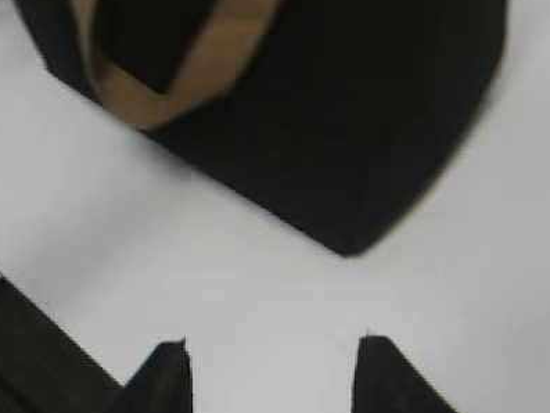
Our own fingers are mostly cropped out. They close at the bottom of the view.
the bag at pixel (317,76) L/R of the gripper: Right.
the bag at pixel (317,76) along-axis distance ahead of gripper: 22.4cm.
